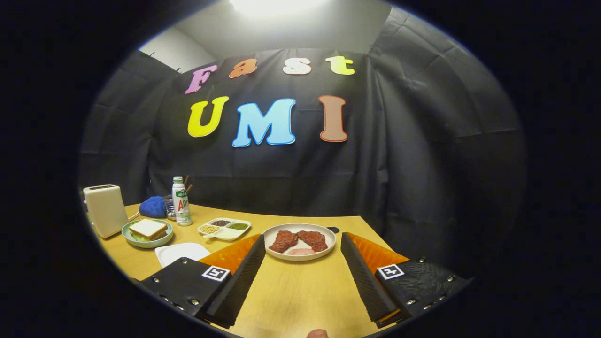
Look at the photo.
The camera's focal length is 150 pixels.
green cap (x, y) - column 178, row 179
